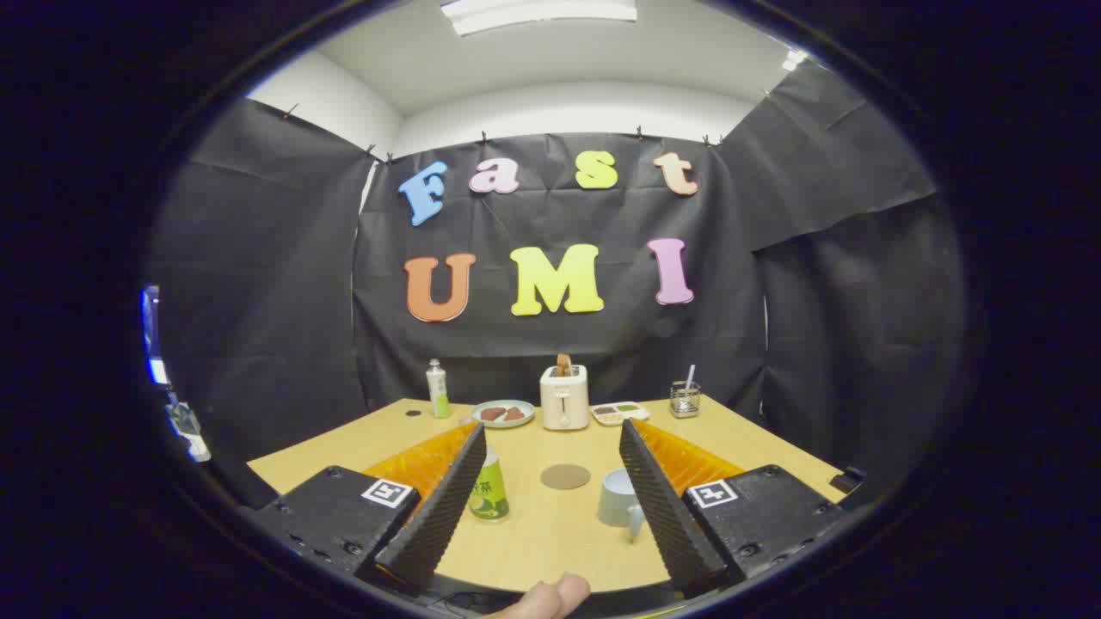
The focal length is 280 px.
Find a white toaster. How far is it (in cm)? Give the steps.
Position in the image: (562, 396)
Opposite edges: (541, 399), (588, 396)
Size in the image = sqrt((588 - 541)^2 + (399 - 396)^2) = 47 px
True size: about 12.0 cm
Depth = focal length * true size / size in the image = 280 * 12.0 / 47 = 71.5 cm
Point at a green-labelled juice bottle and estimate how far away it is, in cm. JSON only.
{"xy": [489, 492], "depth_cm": 28.0}
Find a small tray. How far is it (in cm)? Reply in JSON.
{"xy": [619, 413], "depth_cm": 75.4}
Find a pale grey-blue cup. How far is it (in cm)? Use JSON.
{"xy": [618, 497], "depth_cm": 26.5}
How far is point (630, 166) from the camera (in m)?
1.10
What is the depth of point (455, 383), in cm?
98.9
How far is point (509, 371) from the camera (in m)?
1.00
